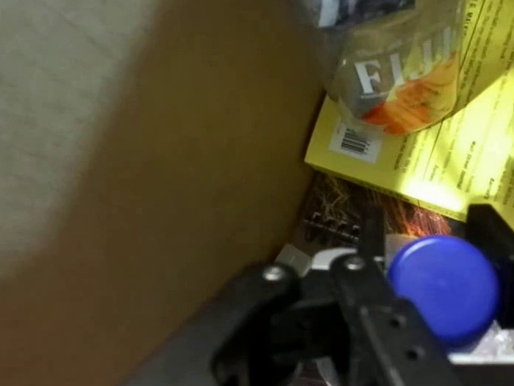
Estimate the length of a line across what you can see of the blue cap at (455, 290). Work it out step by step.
Real size ≈ 3.1 cm
Edges: (411, 243), (488, 326)
Apparent size = √((488 - 411)² + (326 - 243)²) = 113 px
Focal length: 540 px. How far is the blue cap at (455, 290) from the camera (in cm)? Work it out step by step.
Depth = focal length × real size / apparent size = 540 × 3.1 / 113 = 14.8 cm
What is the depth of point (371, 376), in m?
0.087
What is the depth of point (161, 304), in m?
0.222
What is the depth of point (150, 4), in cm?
15.4
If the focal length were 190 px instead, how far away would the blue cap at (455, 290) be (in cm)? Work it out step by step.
Depth = focal length × real size / apparent size = 190 × 3.1 / 113 = 5.2 cm
